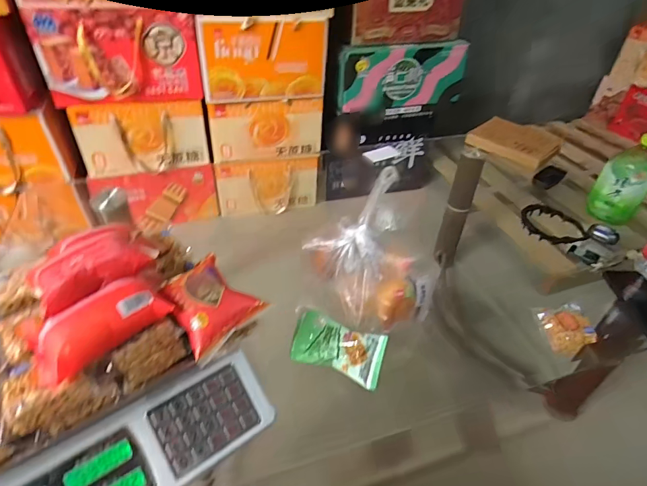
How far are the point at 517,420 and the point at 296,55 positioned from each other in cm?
128.7

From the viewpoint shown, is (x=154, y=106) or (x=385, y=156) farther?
(x=385, y=156)

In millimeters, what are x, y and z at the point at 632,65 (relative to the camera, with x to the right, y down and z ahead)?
(1603, -922, 2077)

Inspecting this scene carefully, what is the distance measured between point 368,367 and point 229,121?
109.5 centimetres

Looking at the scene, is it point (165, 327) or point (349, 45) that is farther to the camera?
point (349, 45)

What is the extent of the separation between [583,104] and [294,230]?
1.939 m

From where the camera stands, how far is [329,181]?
5.620ft

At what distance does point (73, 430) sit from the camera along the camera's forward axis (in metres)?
0.432

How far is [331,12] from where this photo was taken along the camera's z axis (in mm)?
1271

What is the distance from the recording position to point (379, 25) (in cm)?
140.4

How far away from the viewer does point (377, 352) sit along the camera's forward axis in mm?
594

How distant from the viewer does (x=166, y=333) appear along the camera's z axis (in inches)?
18.08

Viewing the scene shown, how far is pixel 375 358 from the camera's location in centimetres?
58.9

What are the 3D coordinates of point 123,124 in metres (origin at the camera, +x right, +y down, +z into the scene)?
(-0.660, -0.392, 1.324)

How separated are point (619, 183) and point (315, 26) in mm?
965

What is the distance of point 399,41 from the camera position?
1447 mm

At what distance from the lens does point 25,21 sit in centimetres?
109.7

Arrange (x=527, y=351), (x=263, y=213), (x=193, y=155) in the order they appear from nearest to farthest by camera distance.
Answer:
(x=527, y=351) → (x=193, y=155) → (x=263, y=213)

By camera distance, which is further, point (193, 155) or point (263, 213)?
point (263, 213)

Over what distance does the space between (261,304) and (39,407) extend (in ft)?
0.765

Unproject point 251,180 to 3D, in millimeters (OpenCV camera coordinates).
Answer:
(-283, -247, 1586)

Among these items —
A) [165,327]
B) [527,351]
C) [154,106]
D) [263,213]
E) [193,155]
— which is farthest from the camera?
[263,213]

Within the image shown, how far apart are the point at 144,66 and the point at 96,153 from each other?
0.343 m
